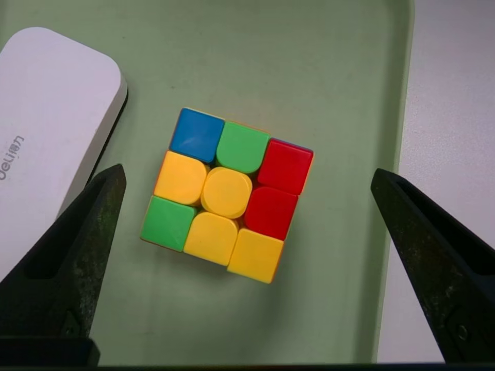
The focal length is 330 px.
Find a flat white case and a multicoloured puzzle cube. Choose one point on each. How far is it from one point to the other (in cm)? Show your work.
Flat white case: at (19, 154), depth: about 15.6 cm
Multicoloured puzzle cube: at (227, 194), depth: about 12.9 cm
Gap in the image plane: about 10.0 cm
Depth gap = 15.6 - 12.9 = 2.7 cm
Distance = sqrt(gap in the image plane^2 + depth gap^2) = sqrt(10.0^2 + 2.7^2) = 10.4 cm
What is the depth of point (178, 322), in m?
0.185
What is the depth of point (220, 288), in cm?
18.5
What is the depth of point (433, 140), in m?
0.184
